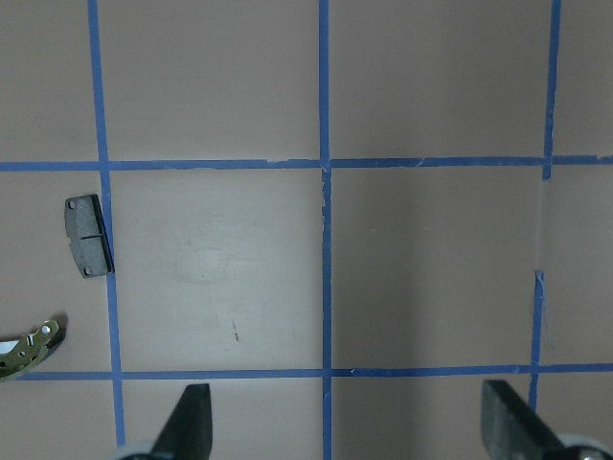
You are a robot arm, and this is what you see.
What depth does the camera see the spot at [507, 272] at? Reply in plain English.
The camera is 49.8 cm from the spot at [507, 272].
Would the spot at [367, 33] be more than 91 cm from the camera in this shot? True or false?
false
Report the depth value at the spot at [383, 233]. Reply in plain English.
I'd estimate 49.1 cm.
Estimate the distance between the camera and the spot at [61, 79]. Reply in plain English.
Looks like 46.7 cm.
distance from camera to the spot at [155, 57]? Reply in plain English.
I'd say 46.5 cm.
